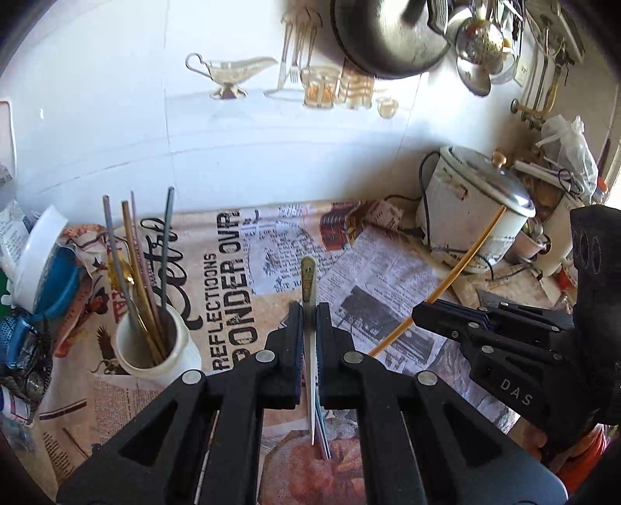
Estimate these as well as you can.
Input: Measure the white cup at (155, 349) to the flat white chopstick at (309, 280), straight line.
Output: 22.9 centimetres
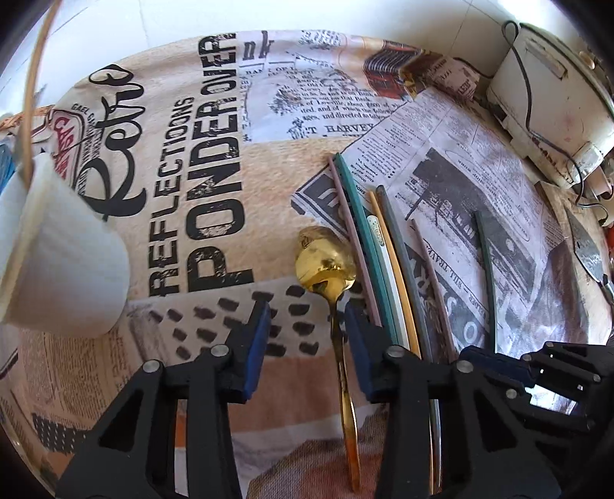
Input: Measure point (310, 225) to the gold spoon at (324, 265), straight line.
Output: 3.2 centimetres
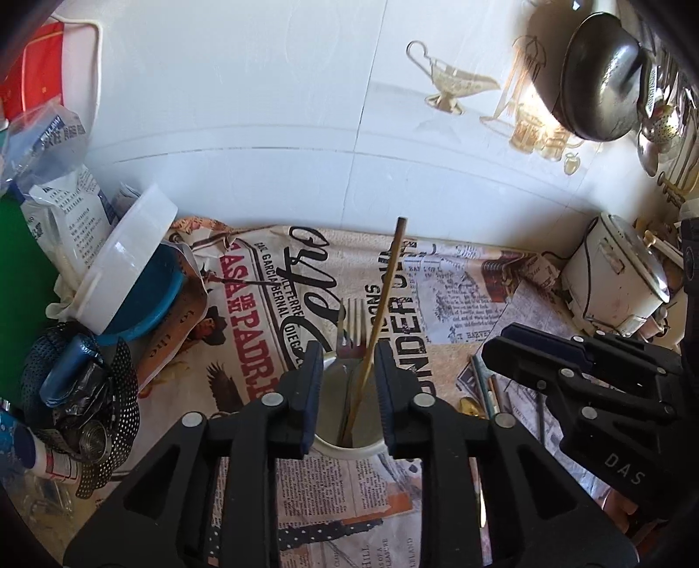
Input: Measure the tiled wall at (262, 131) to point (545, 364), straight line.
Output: 33.4 centimetres
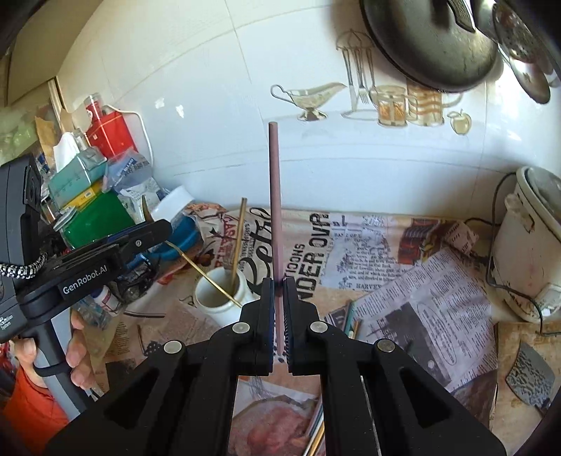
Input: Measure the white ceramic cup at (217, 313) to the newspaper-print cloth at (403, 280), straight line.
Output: 32.8 centimetres
